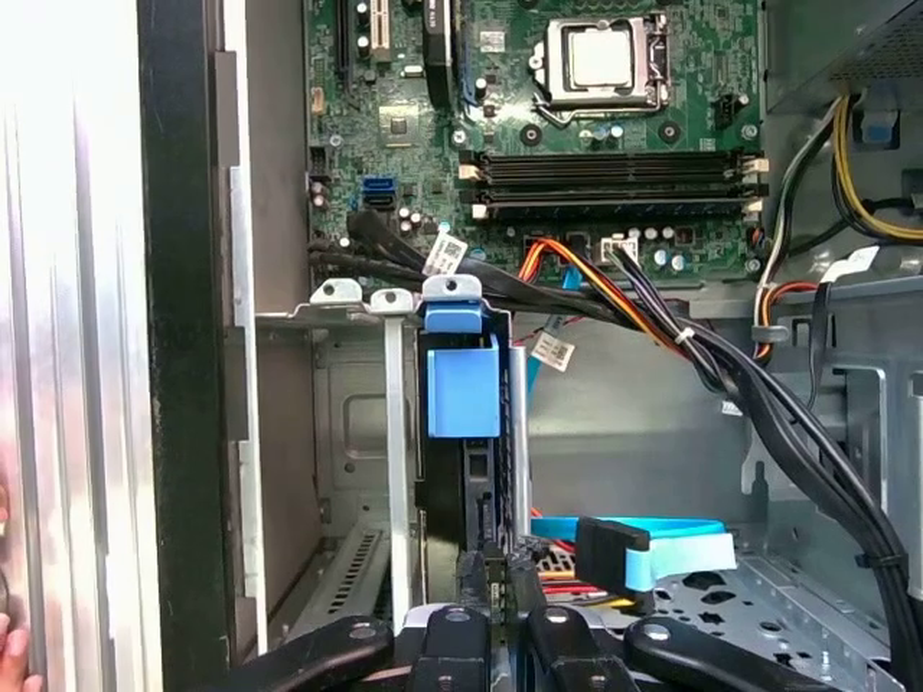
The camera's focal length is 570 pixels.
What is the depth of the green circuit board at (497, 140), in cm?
30.9
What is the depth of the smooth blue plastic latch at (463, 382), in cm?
16.8
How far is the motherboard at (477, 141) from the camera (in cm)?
31.0
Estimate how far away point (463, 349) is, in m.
0.170
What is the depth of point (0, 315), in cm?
32.6
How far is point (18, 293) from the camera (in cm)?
32.6
